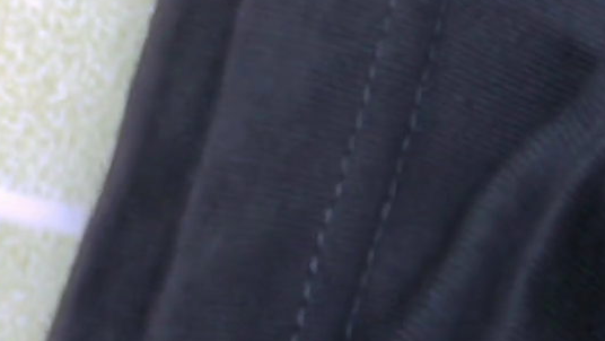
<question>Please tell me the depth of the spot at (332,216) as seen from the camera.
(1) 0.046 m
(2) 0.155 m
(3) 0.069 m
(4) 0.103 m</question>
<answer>4</answer>
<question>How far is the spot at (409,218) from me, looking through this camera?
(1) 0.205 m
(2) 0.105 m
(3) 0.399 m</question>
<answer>2</answer>
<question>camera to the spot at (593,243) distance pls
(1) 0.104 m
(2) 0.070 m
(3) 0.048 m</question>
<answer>1</answer>
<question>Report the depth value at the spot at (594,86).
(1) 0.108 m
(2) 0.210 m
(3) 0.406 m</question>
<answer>1</answer>
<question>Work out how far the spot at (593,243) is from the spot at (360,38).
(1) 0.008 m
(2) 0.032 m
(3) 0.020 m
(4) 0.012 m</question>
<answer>2</answer>
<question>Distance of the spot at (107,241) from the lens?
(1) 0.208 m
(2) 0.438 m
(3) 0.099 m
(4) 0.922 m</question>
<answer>3</answer>
